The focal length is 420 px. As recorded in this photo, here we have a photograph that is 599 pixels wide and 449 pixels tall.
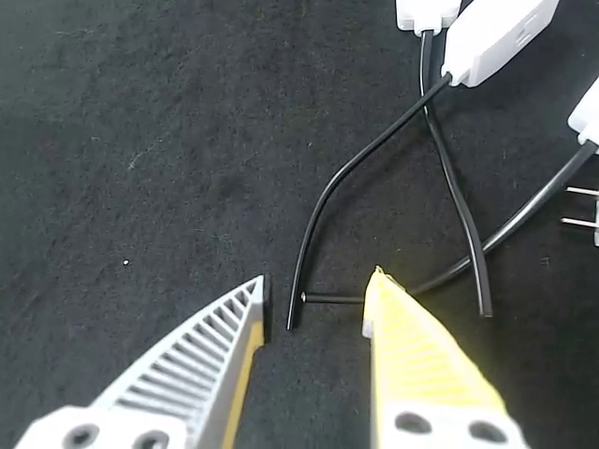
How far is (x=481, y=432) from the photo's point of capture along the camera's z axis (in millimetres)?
73

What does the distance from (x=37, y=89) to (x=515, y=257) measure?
10.22 inches

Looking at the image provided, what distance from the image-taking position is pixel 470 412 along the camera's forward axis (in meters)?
0.076

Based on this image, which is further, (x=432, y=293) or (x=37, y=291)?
(x=37, y=291)

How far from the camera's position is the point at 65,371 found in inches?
7.63

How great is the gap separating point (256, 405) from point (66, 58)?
0.707 ft

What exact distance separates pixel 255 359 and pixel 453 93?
14.6cm

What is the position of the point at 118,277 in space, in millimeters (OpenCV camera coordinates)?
(-81, 27, 201)

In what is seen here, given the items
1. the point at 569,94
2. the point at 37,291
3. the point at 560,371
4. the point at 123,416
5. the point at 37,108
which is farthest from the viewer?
the point at 37,108

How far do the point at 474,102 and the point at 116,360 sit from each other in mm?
196

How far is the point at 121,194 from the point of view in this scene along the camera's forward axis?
0.213 m

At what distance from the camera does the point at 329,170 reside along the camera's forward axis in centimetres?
19.4

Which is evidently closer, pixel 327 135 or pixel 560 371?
pixel 560 371

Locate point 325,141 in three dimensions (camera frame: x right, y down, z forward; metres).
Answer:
(0.017, -0.037, 0.198)

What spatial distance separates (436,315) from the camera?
0.553ft

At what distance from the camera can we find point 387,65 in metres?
0.202

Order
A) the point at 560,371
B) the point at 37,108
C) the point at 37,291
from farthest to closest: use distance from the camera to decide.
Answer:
the point at 37,108, the point at 37,291, the point at 560,371

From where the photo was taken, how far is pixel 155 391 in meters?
0.086

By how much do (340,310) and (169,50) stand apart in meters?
0.164

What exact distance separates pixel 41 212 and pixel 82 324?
0.065 m

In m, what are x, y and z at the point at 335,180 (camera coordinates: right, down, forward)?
(0.020, -0.018, 0.187)

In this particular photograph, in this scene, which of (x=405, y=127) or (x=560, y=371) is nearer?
(x=560, y=371)

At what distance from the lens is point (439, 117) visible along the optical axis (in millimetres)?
190
